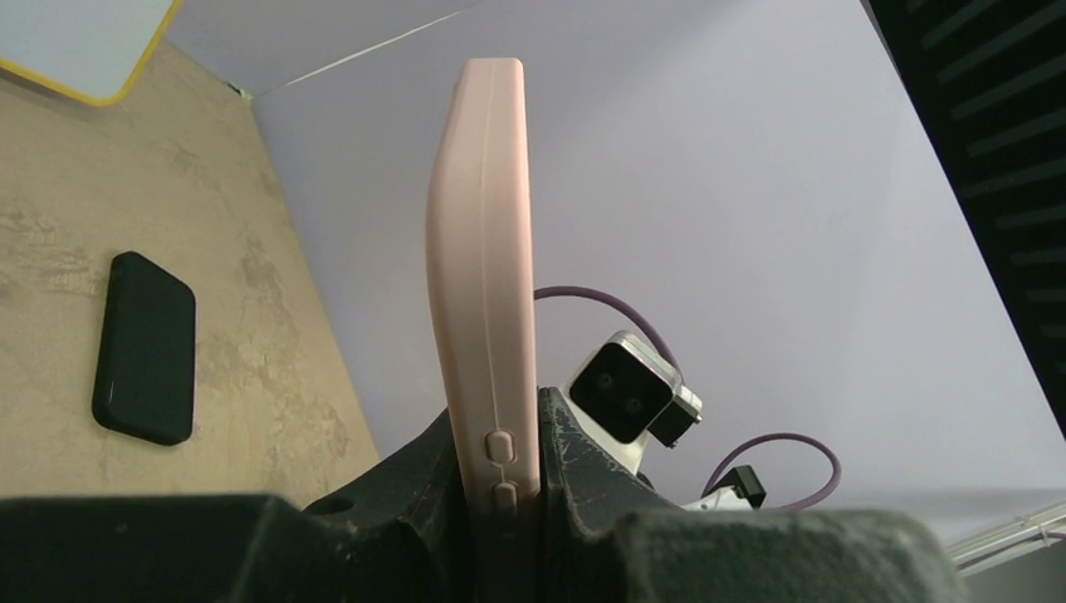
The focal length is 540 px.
(1) Looking at the phone @ (146, 364), how wide is it?
Solution: 70 mm.
(2) What is the depth value of the phone @ (146, 364)?
Solution: 395 mm.
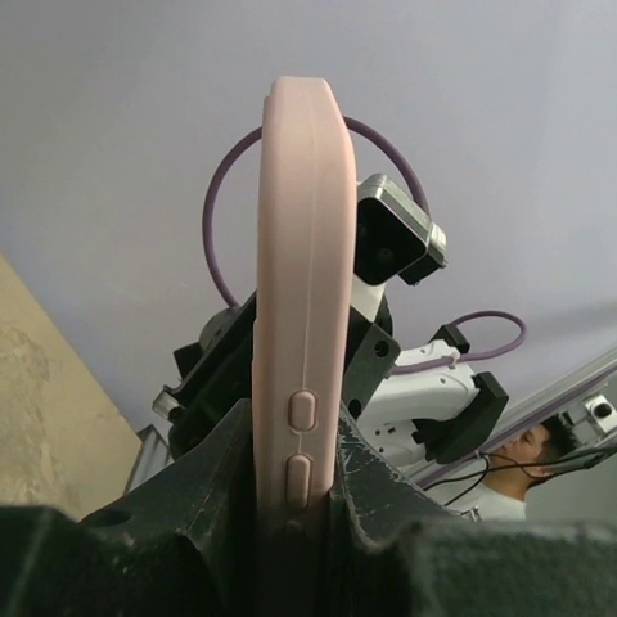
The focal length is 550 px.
(3) Looking at the pale pink phone case @ (307, 154), how wide is it?
Solution: 12 mm.
(4) What is the depth value of the pale pink phone case @ (307, 154)?
Solution: 70 mm.
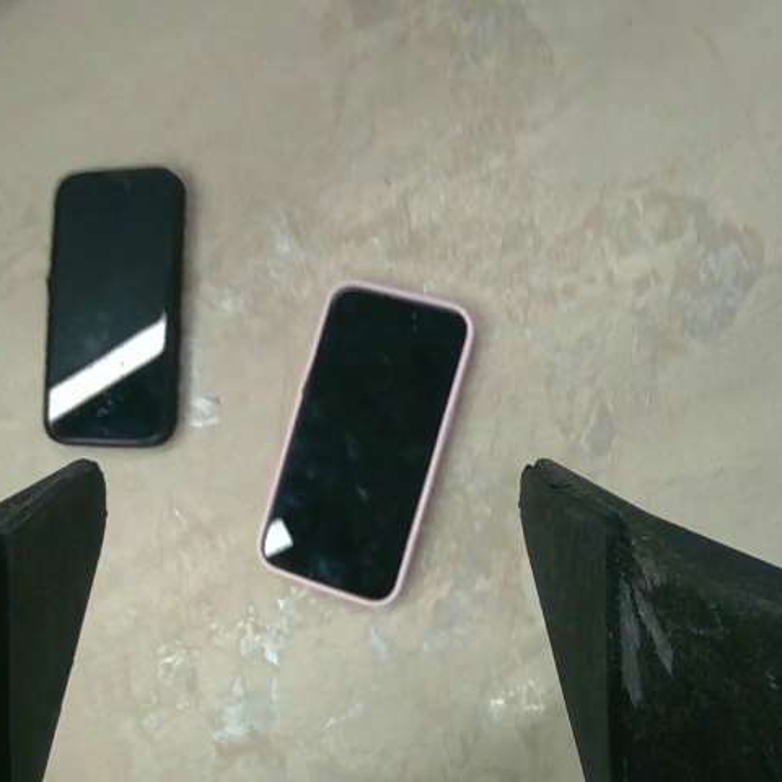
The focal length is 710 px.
(5) What is the depth value of the phone case @ (116, 259)?
Solution: 378 mm.
